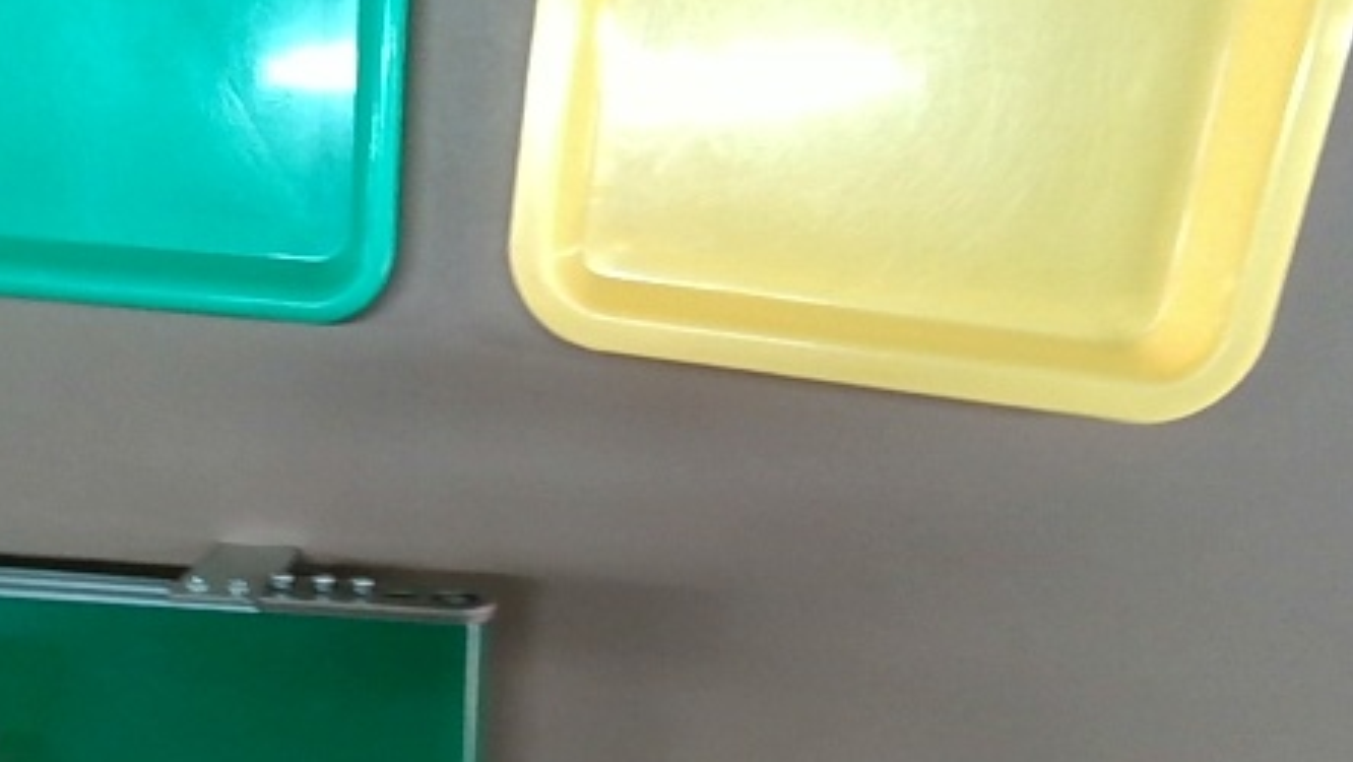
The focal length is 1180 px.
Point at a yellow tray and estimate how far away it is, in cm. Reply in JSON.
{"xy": [943, 50], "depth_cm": 41.8}
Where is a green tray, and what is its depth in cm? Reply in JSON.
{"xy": [62, 4], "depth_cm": 43.9}
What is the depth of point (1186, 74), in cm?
41.3
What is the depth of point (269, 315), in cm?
43.8
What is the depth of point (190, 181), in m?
0.45
